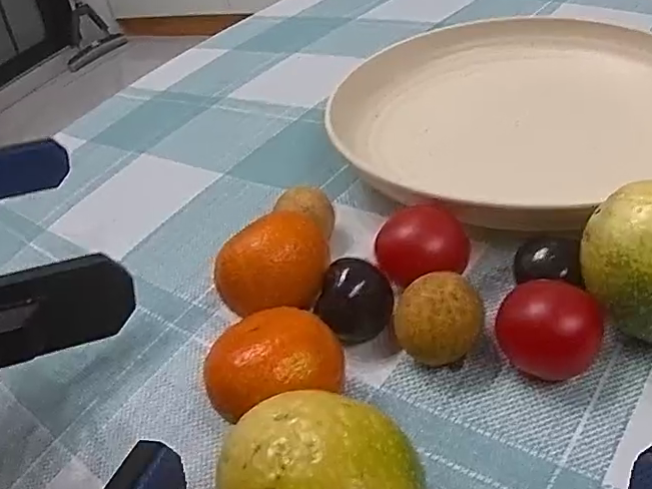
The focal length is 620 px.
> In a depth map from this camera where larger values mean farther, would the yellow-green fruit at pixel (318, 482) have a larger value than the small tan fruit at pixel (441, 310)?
no
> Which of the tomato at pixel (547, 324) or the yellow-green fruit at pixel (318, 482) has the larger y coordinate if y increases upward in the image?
the tomato
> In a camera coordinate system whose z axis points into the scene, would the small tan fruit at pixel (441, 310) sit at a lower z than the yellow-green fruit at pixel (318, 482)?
no
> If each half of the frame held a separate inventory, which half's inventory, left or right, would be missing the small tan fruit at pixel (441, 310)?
left
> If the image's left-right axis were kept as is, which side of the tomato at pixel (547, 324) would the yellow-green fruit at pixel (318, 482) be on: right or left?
left
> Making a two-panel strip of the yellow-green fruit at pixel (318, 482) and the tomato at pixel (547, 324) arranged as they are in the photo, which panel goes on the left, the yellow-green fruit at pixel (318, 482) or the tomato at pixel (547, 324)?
the yellow-green fruit
